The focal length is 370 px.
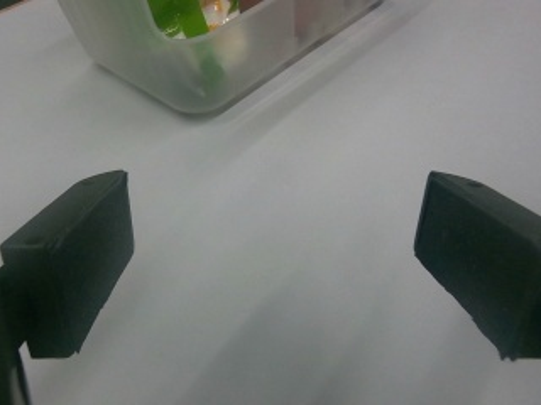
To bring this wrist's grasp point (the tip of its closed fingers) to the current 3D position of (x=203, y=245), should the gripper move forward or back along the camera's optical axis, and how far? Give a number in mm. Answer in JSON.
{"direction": "forward", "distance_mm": 50}

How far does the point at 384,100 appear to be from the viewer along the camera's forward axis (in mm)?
220

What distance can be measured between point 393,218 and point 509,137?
8.6 centimetres

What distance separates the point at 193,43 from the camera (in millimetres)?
171

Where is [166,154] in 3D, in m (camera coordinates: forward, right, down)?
(0.197, -0.057, -0.026)

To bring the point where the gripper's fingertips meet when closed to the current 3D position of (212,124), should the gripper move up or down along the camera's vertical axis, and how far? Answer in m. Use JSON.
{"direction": "up", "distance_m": 0.041}

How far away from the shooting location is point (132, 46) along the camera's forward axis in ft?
0.627

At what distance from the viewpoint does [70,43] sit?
289mm

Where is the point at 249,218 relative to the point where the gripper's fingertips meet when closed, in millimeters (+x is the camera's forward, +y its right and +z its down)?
(59, -8, 12)

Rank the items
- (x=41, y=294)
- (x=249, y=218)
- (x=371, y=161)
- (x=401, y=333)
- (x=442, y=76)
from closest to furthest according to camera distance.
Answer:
(x=41, y=294) < (x=401, y=333) < (x=249, y=218) < (x=371, y=161) < (x=442, y=76)

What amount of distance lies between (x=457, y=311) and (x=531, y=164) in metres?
0.094

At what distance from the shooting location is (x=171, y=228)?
0.540 feet

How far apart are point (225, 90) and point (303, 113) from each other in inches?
1.84

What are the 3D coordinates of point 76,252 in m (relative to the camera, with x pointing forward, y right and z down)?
(0.072, -0.039, 0.010)

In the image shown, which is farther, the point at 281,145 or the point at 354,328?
the point at 281,145

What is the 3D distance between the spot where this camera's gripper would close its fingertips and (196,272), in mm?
61

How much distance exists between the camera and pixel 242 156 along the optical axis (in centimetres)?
19.4

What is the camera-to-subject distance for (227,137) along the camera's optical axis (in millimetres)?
203

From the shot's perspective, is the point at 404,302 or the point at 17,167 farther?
the point at 17,167

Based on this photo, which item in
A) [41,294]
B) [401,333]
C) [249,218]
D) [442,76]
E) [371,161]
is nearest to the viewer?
[41,294]

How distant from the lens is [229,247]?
0.157 metres

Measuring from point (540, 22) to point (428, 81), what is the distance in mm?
117

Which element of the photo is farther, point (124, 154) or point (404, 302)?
point (124, 154)

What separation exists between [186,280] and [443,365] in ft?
0.319

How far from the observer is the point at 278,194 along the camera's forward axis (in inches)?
6.92

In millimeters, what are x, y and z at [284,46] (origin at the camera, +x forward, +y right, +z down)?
(223, 8, -95)

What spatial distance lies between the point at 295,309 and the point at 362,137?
0.104 meters
